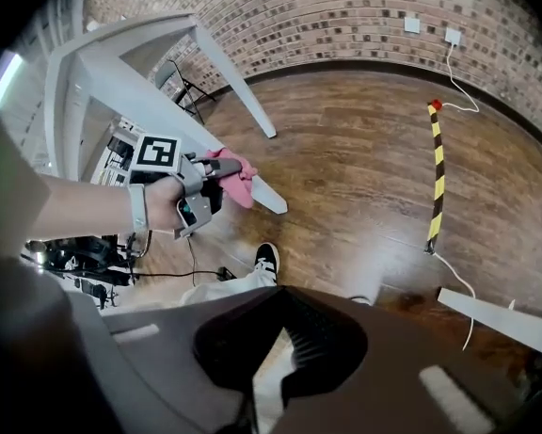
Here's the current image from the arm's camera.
I'd like the distance from the camera to the cloth @ (x=232, y=180). Give it in cm. Tell me briefly. The depth of the cloth @ (x=232, y=180) is 28.3 centimeters.
Tell me how much more distant pixel (x=254, y=209) is than pixel (x=167, y=169). Give it in cm. Tell me briefly. Along the optical axis, pixel (x=254, y=209) is offset behind pixel (x=167, y=169) by 57.6 centimeters.
Compute the depth of pixel (x=375, y=142) in camera coordinates. Give it in cm. Tell me briefly. Looking through the camera, pixel (x=375, y=142) is about 51.2 centimeters away.
Checking: how far is the cloth @ (x=232, y=180) from pixel (x=167, y=169)? Give it in cm. Tell me briefly. Measured point to point, the cloth @ (x=232, y=180) and pixel (x=167, y=169) are 13.0 centimeters apart.
which is deeper pixel (x=183, y=281) or pixel (x=270, y=196)
Tell me briefly. Of pixel (x=183, y=281) and pixel (x=270, y=196), the one farther from the camera is pixel (x=183, y=281).
how far is it pixel (x=192, y=217) to pixel (x=270, y=196)
Give it in cm. Tell me briefly. From pixel (x=192, y=217) to pixel (x=270, y=196) it is 33.6 centimeters.
Which is farther out, pixel (x=192, y=217) or pixel (x=311, y=171)? Tell me briefly. Between pixel (x=192, y=217) and pixel (x=311, y=171), the one lying at greater depth is pixel (x=311, y=171).
